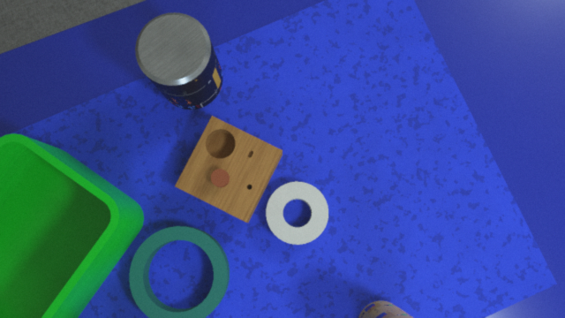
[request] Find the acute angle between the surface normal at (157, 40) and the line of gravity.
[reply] About 0°
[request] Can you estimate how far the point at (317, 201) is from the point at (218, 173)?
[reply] About 11.3cm
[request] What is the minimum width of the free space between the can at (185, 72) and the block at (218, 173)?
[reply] About 2.2cm
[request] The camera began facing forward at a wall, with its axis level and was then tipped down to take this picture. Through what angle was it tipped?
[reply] About 82°
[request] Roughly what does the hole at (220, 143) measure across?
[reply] About 3.3cm
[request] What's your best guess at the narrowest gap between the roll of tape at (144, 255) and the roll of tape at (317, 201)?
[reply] About 5.8cm
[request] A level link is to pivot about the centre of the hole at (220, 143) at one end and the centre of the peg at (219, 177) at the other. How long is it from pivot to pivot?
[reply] About 3.8cm
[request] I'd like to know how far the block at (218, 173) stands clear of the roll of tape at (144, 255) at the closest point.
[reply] About 3.0cm
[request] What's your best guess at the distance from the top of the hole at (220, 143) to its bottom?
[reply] About 2.1cm
